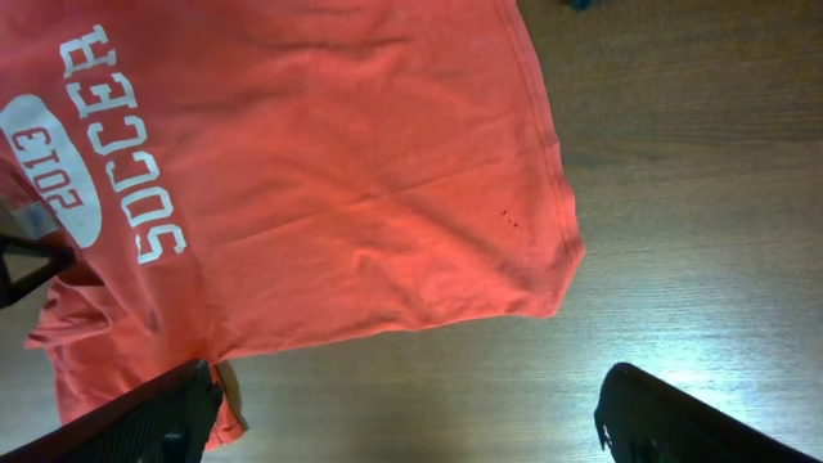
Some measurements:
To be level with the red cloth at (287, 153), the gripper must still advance 29 centimetres.
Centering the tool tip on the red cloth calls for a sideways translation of 11 centimetres left.
